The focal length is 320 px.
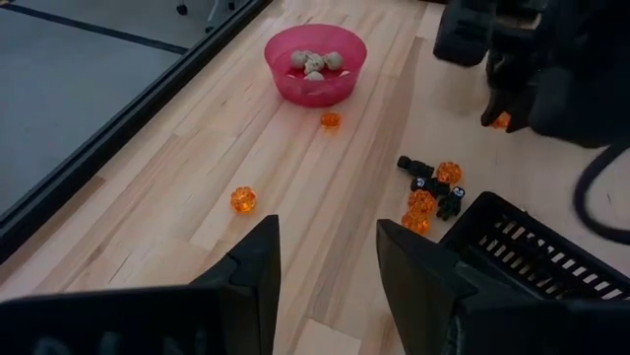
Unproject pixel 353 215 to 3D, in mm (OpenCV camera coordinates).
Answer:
(33, 31, 288)

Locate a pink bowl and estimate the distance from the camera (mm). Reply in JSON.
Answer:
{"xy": [315, 65], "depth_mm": 394}

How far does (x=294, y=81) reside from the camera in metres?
0.345

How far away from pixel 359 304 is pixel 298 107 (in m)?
0.230

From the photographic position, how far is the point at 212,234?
0.912 feet

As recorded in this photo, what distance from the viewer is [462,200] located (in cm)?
29.6

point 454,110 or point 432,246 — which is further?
point 454,110

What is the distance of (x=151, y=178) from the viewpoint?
1.031 ft

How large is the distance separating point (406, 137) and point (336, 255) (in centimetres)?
15.7

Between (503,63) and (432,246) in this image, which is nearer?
(432,246)

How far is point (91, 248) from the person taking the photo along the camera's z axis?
0.886 feet

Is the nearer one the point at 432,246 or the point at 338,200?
the point at 432,246

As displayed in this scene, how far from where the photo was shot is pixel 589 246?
26.8 cm

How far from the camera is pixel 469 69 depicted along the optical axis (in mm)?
417

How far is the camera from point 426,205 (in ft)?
0.937

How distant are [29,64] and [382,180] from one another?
2452 mm

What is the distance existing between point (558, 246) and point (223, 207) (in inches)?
10.37

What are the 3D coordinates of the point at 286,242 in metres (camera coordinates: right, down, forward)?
(-0.026, 0.053, 0.273)
